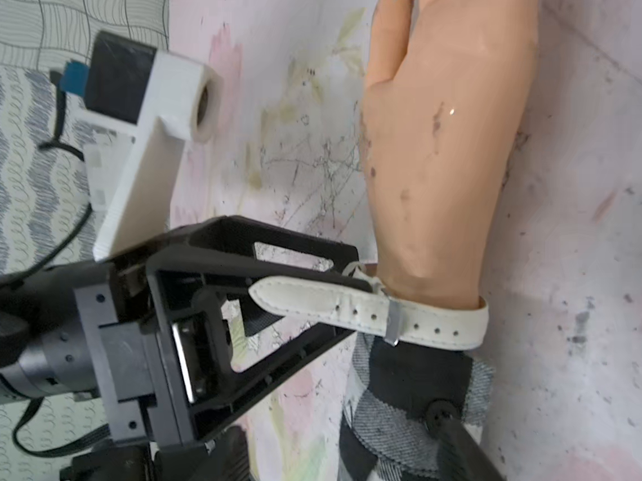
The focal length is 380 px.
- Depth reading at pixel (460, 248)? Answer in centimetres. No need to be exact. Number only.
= 13
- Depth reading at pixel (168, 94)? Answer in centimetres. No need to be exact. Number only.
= 15
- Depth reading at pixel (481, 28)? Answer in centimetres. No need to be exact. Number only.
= 12
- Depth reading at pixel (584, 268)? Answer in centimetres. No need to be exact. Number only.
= 13
